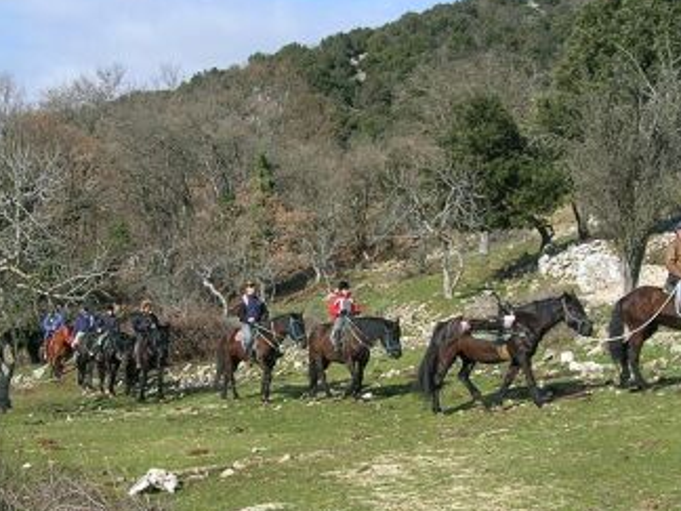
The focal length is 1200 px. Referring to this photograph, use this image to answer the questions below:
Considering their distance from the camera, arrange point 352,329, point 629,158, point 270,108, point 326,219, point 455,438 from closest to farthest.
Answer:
point 455,438 < point 352,329 < point 629,158 < point 326,219 < point 270,108

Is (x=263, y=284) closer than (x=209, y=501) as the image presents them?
No

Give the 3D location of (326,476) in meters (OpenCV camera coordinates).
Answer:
(-0.16, 2.56, 13.92)

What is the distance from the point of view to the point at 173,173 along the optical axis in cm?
5519

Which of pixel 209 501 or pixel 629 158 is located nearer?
pixel 209 501

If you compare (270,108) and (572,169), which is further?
(270,108)

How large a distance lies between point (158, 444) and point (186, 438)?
0.64 metres

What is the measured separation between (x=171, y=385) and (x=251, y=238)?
769 inches

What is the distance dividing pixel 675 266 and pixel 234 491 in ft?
26.6

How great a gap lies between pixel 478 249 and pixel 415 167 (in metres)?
4.33

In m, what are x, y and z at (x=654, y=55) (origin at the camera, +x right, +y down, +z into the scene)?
(10.23, -6.53, 40.07)

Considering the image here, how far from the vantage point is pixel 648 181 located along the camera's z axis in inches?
1202

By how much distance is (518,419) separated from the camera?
17034 mm

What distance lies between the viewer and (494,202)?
40.8 metres

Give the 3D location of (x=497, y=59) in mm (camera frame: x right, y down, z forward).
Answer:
(8604, -10794, 67019)

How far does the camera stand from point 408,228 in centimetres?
4825

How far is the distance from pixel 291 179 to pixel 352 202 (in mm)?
3482

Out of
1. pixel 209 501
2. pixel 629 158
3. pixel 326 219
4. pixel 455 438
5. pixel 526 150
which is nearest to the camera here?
pixel 209 501

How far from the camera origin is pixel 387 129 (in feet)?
221

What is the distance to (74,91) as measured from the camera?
6341cm

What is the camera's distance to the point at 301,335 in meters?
22.8

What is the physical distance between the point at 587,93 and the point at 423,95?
29.5 m

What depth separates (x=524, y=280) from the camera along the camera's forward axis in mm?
37883
